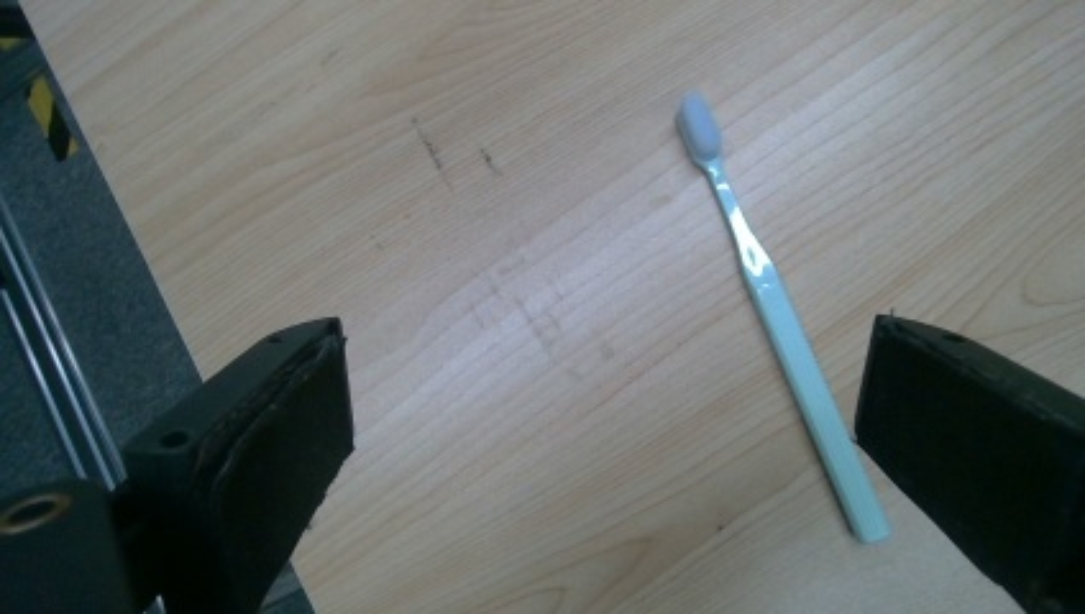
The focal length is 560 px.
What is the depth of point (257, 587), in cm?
6.7
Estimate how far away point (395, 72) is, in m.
0.266
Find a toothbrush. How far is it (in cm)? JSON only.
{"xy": [779, 323], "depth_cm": 21.6}
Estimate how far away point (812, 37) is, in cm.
23.7
